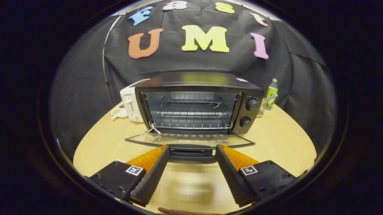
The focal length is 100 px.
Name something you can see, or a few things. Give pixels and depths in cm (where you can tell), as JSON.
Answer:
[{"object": "wooden table", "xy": [278, 140]}, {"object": "green bottle", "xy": [271, 93], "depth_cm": 38.0}, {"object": "wire holder", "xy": [263, 106]}, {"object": "white toaster", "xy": [130, 103], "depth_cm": 28.6}, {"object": "wire rack", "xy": [190, 118]}, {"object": "small dish", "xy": [119, 112], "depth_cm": 39.0}]

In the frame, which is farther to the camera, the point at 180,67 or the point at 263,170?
the point at 180,67

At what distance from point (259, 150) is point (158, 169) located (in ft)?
0.971

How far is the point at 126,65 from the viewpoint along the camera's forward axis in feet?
1.651

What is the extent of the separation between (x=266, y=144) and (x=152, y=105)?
1.316 ft

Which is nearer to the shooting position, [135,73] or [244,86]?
[244,86]

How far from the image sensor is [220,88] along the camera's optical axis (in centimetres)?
19.7

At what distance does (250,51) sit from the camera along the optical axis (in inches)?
18.64

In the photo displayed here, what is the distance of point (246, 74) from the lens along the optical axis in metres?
0.573

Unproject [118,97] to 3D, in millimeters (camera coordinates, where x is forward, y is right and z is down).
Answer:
(609, -610, -130)

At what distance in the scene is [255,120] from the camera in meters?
0.374

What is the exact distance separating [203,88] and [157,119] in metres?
0.184

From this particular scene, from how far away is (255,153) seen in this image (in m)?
0.231

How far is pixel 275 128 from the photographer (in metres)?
0.316

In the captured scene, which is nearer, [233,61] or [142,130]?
[142,130]

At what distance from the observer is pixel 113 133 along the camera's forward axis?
289 millimetres

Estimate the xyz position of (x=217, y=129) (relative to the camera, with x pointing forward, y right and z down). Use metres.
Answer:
(0.286, 0.071, 0.062)

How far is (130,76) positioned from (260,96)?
0.750m
